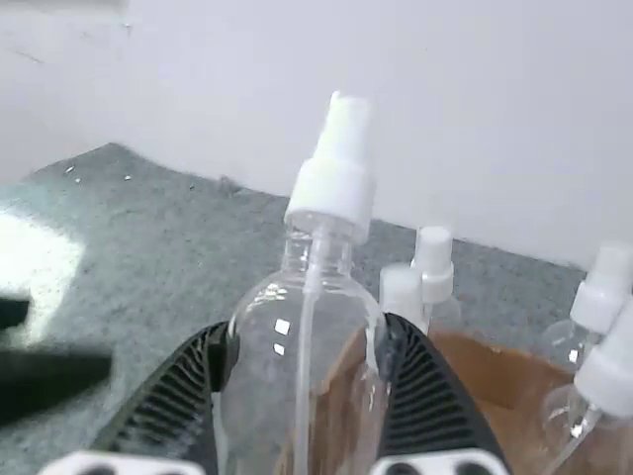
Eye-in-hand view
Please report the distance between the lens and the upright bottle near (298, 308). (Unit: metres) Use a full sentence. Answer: The range from the camera to the upright bottle near (298, 308) is 0.114 m.
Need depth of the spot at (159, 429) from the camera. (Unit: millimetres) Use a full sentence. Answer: The spot at (159, 429) is at a depth of 83 mm.
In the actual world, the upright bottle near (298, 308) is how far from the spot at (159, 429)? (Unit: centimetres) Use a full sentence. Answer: From the upright bottle near (298, 308) to the spot at (159, 429) it is 4.3 cm.
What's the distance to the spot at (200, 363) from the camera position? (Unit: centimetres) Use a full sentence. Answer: Along the camera's viewing axis, the spot at (200, 363) is 10.3 cm out.
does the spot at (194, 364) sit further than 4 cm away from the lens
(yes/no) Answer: yes
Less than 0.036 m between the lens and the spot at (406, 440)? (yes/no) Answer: no
